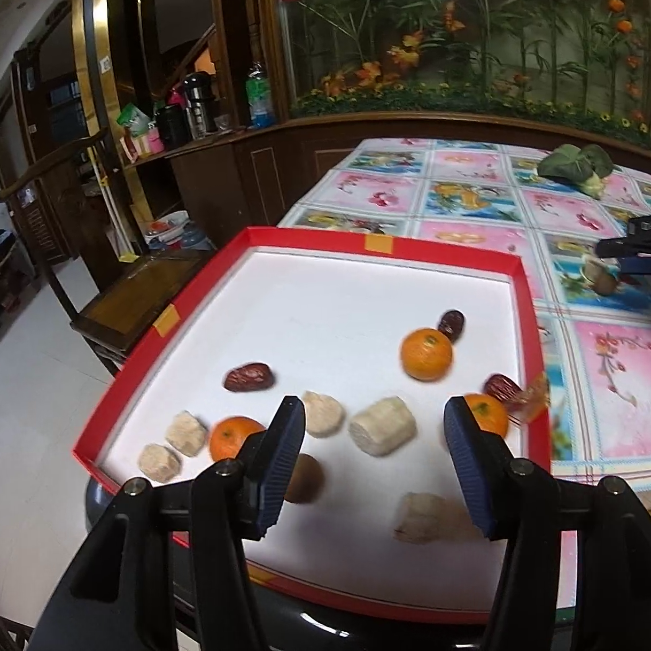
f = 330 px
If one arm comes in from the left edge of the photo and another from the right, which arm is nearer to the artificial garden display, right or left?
Right.
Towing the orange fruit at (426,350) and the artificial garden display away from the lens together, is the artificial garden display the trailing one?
No.
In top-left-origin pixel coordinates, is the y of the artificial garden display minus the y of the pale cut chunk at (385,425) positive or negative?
Negative.
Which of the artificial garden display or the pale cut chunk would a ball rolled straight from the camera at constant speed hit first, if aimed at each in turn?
The pale cut chunk.
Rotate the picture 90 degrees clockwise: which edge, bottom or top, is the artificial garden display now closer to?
Bottom.
